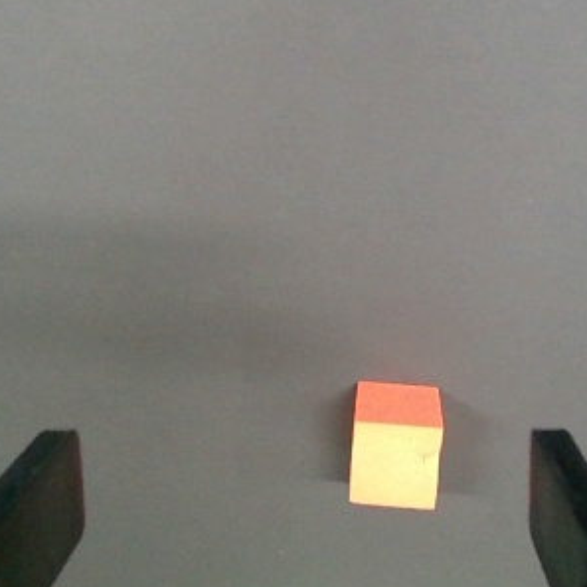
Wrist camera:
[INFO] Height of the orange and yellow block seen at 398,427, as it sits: 6.2 cm
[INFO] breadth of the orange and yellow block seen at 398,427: 5.9 cm
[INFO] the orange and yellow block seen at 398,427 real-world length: 8.4 cm
